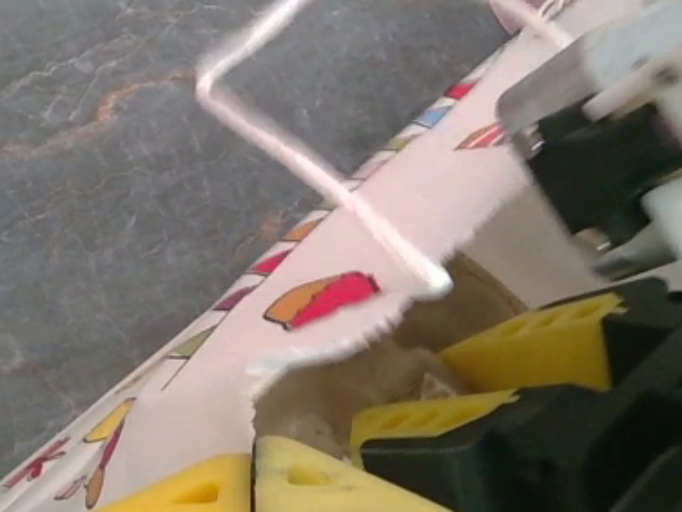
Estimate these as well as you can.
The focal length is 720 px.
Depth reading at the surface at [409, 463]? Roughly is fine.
0.15 m
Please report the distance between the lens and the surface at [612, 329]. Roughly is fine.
0.17 m
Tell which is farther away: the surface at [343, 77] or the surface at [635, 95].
the surface at [343, 77]
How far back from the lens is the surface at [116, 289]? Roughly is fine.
0.35 m
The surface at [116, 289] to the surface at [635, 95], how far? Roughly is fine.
0.29 m
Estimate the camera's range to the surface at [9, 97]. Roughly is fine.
0.35 m
